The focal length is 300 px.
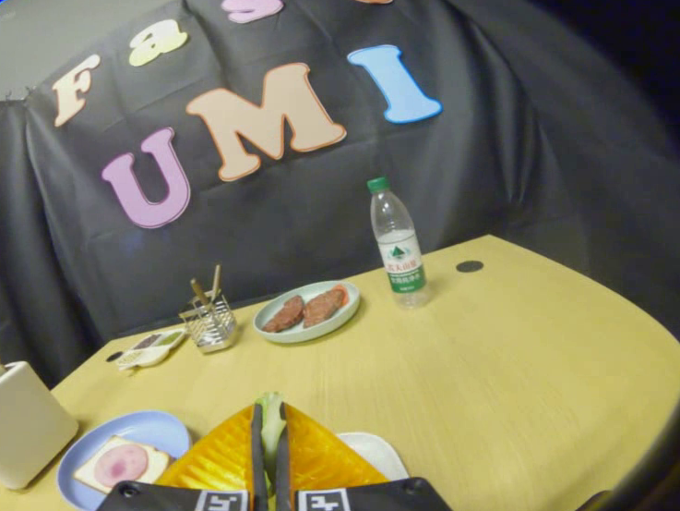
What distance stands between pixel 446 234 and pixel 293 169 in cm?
44.8

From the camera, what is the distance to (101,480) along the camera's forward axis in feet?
0.464

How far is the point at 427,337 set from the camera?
39.7 centimetres

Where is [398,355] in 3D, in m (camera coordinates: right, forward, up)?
(0.082, 0.376, -0.146)

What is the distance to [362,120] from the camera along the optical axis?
29.96 inches

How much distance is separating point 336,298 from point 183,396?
0.341m

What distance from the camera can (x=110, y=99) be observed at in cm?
70.6

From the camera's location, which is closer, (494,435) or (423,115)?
(494,435)

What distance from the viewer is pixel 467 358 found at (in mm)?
327

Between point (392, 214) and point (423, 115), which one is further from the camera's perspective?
point (423, 115)

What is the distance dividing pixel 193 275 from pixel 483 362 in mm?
828

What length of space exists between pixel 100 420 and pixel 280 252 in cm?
66.1

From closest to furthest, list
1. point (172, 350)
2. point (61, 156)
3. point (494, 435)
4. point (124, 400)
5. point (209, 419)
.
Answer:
point (494, 435)
point (209, 419)
point (124, 400)
point (172, 350)
point (61, 156)

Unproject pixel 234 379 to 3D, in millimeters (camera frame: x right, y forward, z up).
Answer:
(-155, 405, -216)

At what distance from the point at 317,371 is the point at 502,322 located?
0.893ft

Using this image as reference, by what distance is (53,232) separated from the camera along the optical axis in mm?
752

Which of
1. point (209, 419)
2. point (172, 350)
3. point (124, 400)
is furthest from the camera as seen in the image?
point (172, 350)

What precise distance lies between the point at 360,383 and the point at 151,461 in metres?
0.258

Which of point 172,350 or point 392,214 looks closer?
point 392,214

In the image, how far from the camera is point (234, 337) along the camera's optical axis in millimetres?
552

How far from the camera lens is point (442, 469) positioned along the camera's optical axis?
17.9 cm

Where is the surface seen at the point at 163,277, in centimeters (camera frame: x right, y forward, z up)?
(-55.5, 84.3, -7.0)

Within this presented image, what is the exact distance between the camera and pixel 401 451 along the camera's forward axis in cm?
21.4
